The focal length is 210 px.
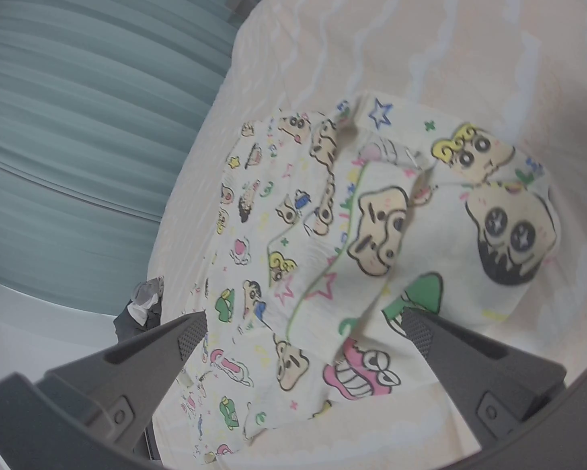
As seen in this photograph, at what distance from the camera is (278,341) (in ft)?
0.566

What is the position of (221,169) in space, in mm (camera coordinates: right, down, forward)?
(-171, -151, 459)

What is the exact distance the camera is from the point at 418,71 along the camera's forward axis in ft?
0.368

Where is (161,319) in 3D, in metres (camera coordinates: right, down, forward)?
(-0.507, 0.338, 0.707)

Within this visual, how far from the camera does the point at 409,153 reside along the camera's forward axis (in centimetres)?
12.4

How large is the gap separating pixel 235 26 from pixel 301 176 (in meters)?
1.574

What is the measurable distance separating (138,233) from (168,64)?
1361 mm

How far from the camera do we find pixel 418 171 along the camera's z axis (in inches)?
4.10

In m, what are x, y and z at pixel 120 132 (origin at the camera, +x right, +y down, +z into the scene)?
(-1.192, -0.652, 1.053)

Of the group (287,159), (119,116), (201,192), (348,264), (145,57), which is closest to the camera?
(348,264)

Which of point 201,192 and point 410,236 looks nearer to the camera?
point 410,236

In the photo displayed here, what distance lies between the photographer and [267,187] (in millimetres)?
252

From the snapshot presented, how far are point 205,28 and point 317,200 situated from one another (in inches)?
61.80

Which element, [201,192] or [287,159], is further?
[201,192]

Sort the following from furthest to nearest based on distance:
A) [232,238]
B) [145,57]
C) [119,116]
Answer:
[119,116], [145,57], [232,238]

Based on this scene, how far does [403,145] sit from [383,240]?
0.074m

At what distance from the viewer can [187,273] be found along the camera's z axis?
0.499m

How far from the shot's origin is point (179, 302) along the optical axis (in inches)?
20.33

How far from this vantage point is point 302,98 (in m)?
0.237

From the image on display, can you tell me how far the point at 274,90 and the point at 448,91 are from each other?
11.77 inches

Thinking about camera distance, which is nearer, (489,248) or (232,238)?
(489,248)

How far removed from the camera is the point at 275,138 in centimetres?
24.4

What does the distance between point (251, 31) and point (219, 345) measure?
2.298 ft
